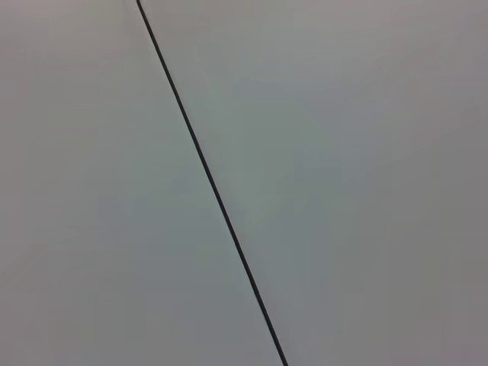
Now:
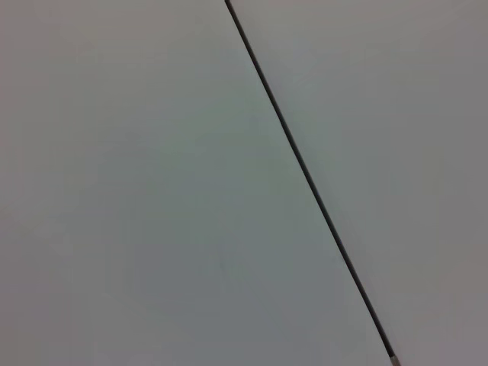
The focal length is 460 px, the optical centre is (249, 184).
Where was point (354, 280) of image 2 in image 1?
out of view
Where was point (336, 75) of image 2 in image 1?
[298, 240]
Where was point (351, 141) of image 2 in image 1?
[311, 300]
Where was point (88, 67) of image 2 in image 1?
[86, 225]
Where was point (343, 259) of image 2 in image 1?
out of view
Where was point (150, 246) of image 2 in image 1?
out of view
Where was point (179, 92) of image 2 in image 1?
[163, 249]
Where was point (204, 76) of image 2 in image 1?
[186, 236]
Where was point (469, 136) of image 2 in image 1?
[413, 301]
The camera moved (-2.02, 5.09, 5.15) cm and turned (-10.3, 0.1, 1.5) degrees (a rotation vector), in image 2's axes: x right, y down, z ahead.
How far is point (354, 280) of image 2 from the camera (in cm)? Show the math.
In image 1: out of view, so can't triangulate
Depth by eye ≈ 30.5 cm
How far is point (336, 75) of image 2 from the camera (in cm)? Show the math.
In image 1: (298, 240)
Lens distortion: small
Corrected for the turn = (298, 240) rotated by (10.3, -0.1, -1.5) degrees = (297, 156)
Shift in y = 156 − 75 = 81 px
Pixels from centre = 156 − 184 = -28 px
Depth = (focal length × move down − pixels from centre × move ahead) ÷ shift = (460 × 5.09 − (-28) × 5.15) ÷ 81 = (2341.4 − (-144.2)) ÷ 81 = 2485.6 ÷ 81 = 30.7 cm
